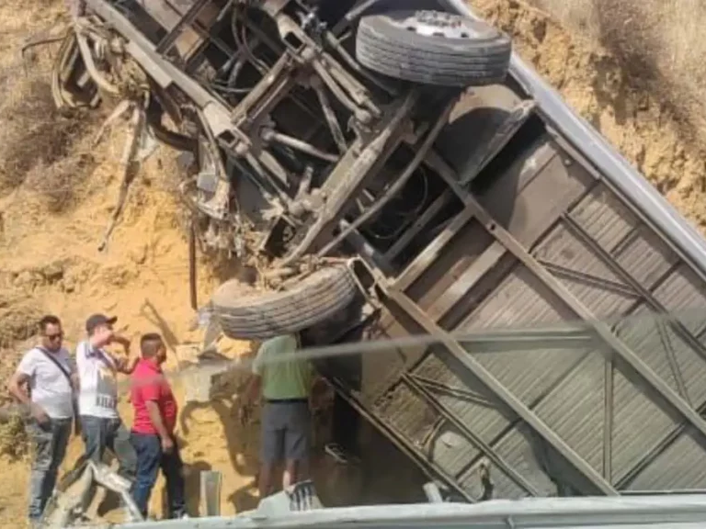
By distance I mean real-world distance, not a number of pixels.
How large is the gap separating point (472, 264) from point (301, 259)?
3.01 feet

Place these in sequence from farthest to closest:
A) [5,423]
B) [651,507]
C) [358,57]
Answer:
[5,423], [358,57], [651,507]

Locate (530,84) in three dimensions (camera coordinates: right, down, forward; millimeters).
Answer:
(945, -955, 7862)

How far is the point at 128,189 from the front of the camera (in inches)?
422

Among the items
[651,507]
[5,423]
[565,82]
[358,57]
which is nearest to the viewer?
[651,507]

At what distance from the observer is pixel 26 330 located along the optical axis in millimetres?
10422

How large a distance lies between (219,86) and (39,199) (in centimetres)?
382

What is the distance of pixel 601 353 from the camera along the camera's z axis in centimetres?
764

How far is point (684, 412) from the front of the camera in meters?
7.74

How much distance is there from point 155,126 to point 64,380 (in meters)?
1.54

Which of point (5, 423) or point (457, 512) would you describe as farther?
point (5, 423)

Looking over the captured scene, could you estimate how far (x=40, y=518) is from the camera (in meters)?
7.30

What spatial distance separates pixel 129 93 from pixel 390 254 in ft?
5.57

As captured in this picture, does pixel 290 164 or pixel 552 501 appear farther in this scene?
pixel 290 164

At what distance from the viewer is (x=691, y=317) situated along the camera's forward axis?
748cm

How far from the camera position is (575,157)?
25.4 ft

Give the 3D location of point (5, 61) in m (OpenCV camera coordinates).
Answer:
(-2.94, -1.72, 12.38)

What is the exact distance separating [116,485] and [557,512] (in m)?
2.76

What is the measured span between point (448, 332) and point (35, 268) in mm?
4229

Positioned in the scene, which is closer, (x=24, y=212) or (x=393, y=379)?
(x=393, y=379)

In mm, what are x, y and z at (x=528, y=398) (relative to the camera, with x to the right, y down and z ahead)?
(920, 703, 7772)

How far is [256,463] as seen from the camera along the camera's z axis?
885 centimetres

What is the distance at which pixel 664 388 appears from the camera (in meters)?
7.70
